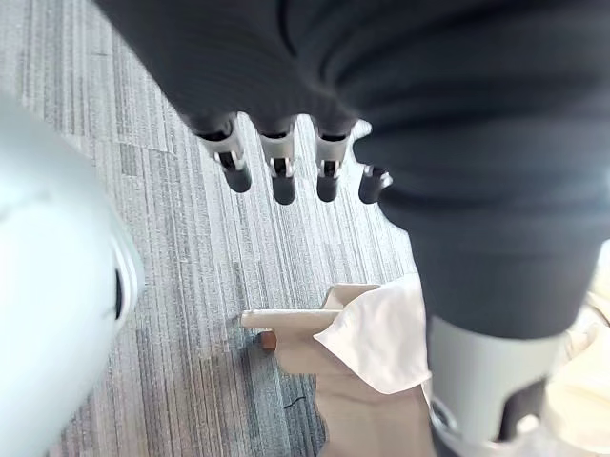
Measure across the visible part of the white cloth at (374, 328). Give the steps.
Actual span ≈ 13.6 cm
Edge pixels: (361, 295), (399, 390)
Span in the image = sqrt((399 - 361)^2 + (390 - 295)^2) = 102 px
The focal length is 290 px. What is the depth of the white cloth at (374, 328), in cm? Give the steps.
Depth = focal length * actual span / span in the image = 290 * 13.6 / 102 = 38.7 cm
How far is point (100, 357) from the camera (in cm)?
12.6
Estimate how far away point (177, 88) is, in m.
0.080
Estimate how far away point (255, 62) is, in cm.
6.5
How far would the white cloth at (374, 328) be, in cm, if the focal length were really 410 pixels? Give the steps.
Depth = focal length * actual span / span in the image = 410 * 13.6 / 102 = 54.7 cm
